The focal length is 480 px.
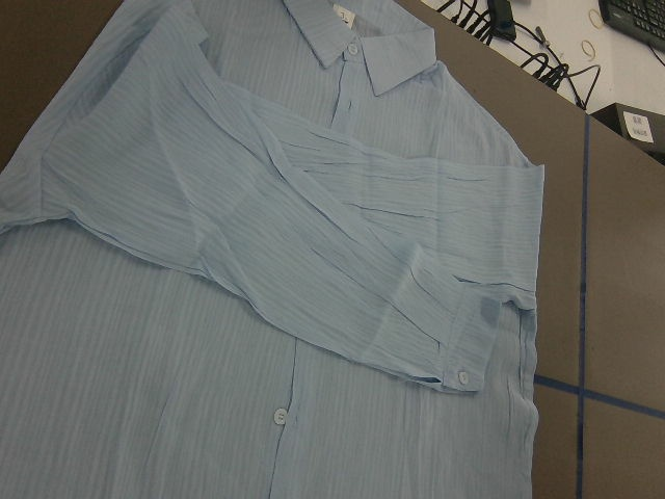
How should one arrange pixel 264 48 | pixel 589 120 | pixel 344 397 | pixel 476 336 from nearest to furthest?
pixel 344 397, pixel 264 48, pixel 476 336, pixel 589 120

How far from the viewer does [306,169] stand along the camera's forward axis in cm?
44.6

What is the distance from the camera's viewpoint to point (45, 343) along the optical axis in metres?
0.319

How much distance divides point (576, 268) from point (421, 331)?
27.5cm

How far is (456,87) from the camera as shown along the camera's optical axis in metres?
0.575

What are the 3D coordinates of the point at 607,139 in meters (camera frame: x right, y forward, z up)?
(0.411, 0.722, 0.169)

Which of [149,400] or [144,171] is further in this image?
[144,171]

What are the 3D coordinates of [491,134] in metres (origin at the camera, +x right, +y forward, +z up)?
(0.194, 0.589, 0.144)

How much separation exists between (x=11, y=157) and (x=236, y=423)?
0.248 meters

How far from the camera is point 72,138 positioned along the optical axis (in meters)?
0.348

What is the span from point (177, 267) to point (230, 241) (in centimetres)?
4.7

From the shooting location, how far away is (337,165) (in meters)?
0.465

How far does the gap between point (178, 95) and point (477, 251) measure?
0.342 m

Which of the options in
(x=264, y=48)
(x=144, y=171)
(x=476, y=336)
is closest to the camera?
(x=144, y=171)

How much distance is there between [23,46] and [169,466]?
321mm

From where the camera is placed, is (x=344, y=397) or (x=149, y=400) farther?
(x=344, y=397)

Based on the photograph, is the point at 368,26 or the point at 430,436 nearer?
the point at 430,436

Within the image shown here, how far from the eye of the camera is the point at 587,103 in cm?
90.2

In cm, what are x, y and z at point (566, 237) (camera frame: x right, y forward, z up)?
(30.2, 62.4, 1.9)

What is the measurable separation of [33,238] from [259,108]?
212 mm

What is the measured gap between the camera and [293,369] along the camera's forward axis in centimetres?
40.2

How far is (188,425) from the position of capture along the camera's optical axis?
353 millimetres

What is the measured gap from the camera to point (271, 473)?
0.376 m
